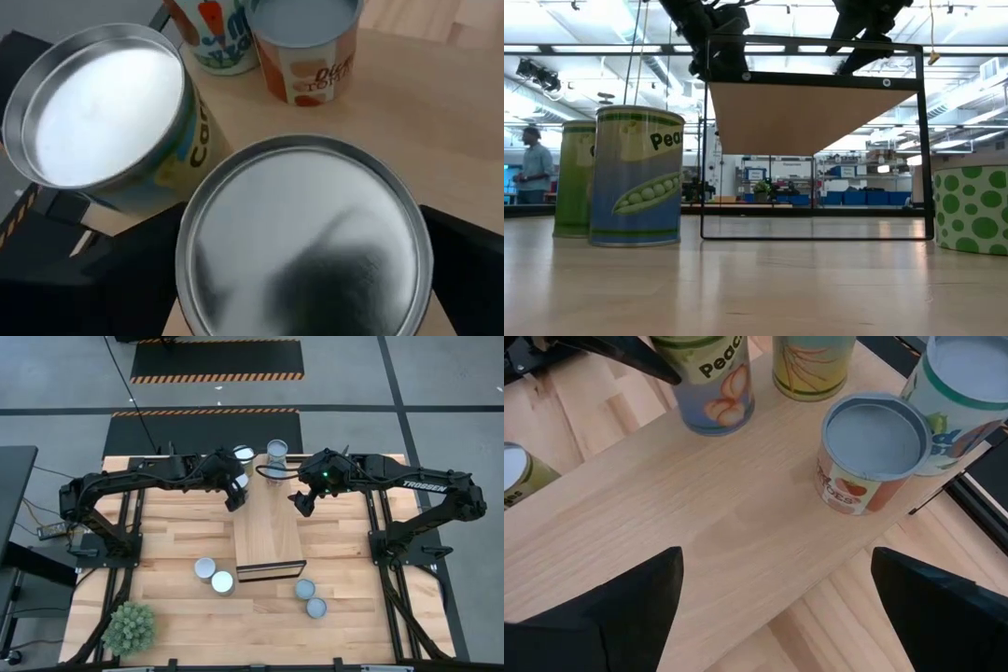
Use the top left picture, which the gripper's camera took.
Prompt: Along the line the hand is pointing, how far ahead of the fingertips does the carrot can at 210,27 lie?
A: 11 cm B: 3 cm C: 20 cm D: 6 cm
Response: A

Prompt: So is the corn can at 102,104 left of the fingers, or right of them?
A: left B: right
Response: A

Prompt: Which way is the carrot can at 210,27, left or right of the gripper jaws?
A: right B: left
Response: B

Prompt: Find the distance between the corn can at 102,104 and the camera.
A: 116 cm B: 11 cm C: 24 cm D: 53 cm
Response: B

